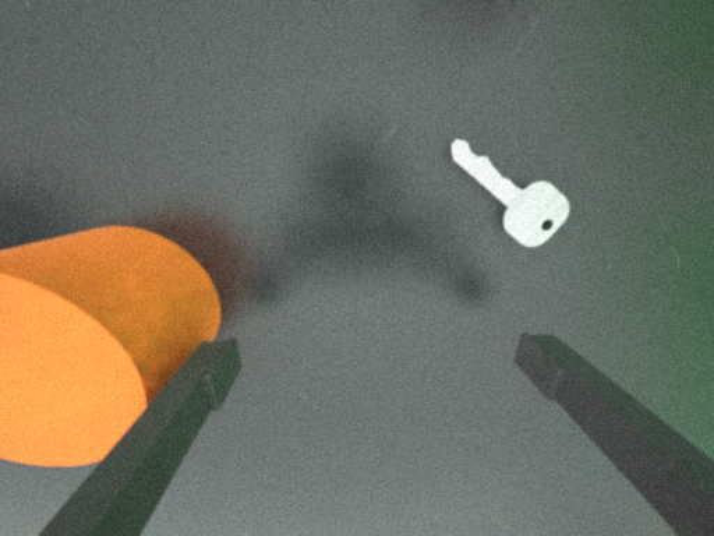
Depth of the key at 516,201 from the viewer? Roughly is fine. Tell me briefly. From where the picture was taken, the key at 516,201 is about 8 centimeters away.
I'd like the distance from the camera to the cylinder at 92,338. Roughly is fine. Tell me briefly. Looking through the camera, the cylinder at 92,338 is about 6 centimeters away.
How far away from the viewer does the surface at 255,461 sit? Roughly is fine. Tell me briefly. The surface at 255,461 lies at roughly 13 centimeters from the camera.
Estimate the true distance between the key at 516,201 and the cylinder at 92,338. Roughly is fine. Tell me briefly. Going straight from the key at 516,201 to the cylinder at 92,338 covers 12 centimeters.
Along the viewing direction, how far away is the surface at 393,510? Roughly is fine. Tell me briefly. The z-distance from the camera to the surface at 393,510 is 14 centimeters.
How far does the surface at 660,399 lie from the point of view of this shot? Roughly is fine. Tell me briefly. The distance from the camera to the surface at 660,399 is 12 centimeters.
